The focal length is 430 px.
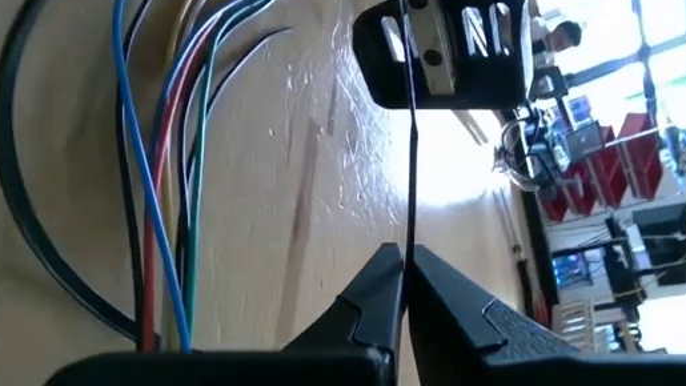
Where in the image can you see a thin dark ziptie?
(412, 163)

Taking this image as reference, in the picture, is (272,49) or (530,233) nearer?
(272,49)

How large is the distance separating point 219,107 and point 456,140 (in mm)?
322

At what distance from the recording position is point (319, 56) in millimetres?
257

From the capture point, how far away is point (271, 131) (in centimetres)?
19.8

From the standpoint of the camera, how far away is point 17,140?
0.112 m

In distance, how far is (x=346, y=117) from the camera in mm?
263

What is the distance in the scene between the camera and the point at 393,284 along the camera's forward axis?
0.079m

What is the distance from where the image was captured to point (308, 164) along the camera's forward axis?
21.5 centimetres

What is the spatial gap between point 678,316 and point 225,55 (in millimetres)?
4074

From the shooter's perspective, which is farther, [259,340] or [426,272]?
[259,340]

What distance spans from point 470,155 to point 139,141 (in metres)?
0.401

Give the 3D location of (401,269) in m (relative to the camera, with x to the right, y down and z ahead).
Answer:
(0.012, 0.015, 0.087)

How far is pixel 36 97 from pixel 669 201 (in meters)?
4.473

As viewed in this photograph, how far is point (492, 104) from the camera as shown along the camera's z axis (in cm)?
14.4

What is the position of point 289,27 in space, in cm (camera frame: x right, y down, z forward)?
(-2.9, -9.1, 23.8)

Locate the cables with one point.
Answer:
(167, 149)

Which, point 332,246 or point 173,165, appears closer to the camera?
point 173,165

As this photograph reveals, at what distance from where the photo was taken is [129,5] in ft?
0.502
